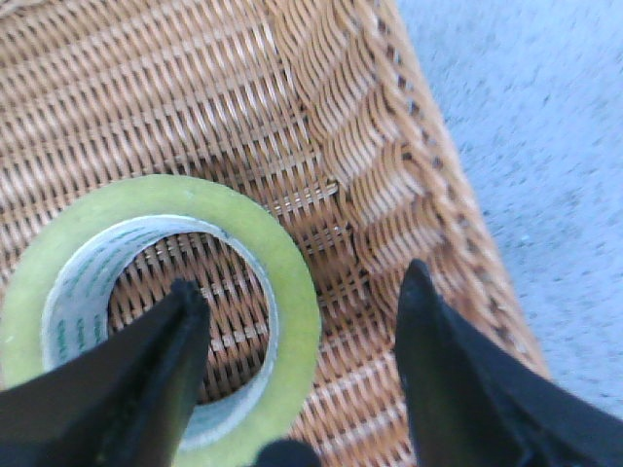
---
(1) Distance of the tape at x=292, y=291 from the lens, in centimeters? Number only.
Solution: 17.1
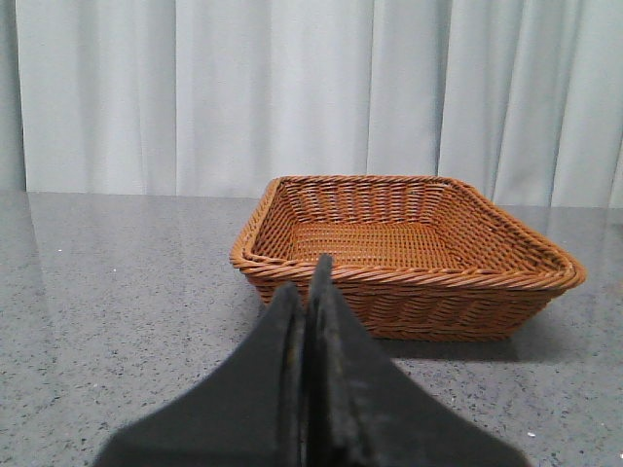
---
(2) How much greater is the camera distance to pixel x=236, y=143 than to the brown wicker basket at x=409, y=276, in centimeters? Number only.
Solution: 48.1
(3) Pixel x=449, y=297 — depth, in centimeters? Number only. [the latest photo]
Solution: 31.6
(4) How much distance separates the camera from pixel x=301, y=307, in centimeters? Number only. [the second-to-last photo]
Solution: 17.1
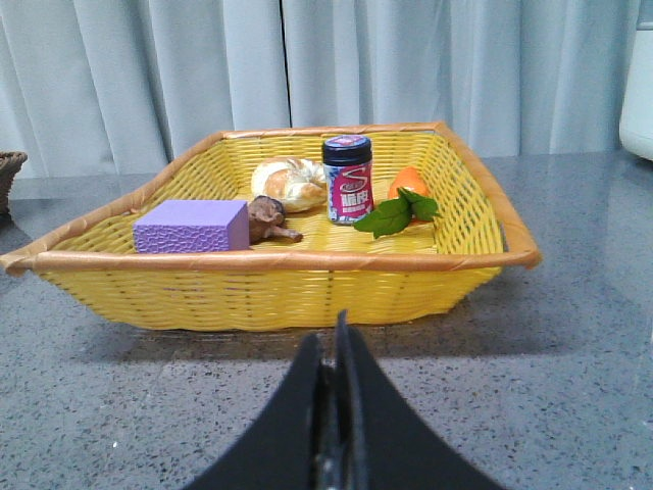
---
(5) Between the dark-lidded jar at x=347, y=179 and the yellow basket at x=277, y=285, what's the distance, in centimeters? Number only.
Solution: 21.5
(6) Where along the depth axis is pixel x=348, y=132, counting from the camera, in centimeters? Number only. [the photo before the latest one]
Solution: 77.0
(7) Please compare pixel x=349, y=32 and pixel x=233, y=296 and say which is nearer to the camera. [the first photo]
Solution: pixel x=349, y=32
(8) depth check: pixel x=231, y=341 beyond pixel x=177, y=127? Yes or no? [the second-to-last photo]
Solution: no
